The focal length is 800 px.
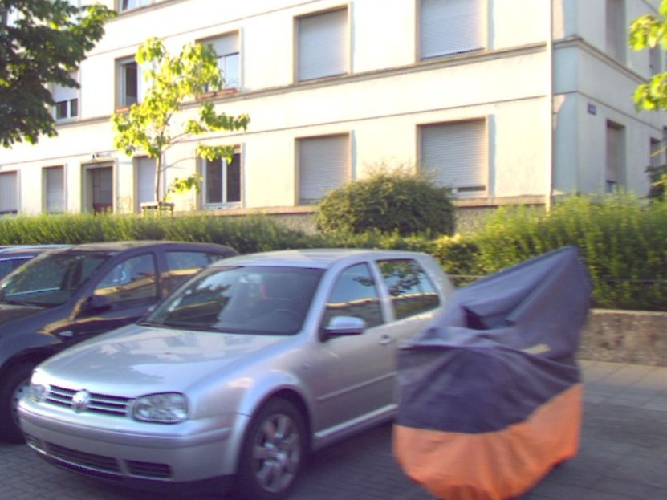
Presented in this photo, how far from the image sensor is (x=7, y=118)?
382 inches

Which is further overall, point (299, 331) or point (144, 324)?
point (144, 324)

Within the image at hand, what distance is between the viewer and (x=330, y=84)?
19661mm

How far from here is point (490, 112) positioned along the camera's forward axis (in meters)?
17.6

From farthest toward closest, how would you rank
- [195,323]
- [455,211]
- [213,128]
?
[213,128] > [455,211] > [195,323]

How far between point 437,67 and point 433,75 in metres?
0.19

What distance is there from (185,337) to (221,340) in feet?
0.85

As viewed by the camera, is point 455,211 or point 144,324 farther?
point 455,211

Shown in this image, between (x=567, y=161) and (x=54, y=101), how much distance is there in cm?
1030

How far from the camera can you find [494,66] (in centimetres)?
1749

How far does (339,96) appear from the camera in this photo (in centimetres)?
1956

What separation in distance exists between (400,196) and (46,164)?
15210 millimetres

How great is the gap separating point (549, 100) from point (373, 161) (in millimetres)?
4127

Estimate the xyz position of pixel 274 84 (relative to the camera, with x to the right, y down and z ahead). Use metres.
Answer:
(-1.52, -4.14, 20.60)

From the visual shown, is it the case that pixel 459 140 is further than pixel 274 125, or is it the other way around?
pixel 274 125

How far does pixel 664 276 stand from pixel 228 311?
5176 millimetres

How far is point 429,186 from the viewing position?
15.8m

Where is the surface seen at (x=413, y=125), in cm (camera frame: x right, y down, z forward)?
(176, -274, 1855)

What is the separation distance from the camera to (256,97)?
68.6 ft

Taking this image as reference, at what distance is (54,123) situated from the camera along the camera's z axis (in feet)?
32.3

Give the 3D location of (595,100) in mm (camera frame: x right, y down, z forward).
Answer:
(5365, -3031, 17640)

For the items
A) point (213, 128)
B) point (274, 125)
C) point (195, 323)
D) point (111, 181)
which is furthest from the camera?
point (111, 181)

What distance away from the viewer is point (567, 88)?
54.9 feet
